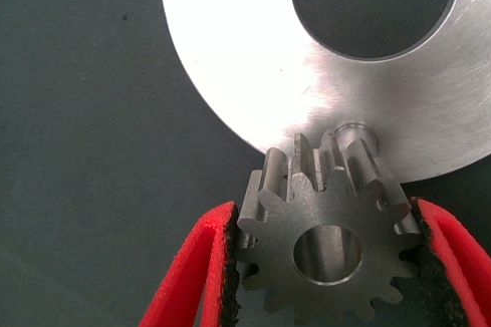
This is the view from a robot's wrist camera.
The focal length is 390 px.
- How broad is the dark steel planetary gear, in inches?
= 1.5
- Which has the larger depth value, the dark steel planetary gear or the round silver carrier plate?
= round silver carrier plate
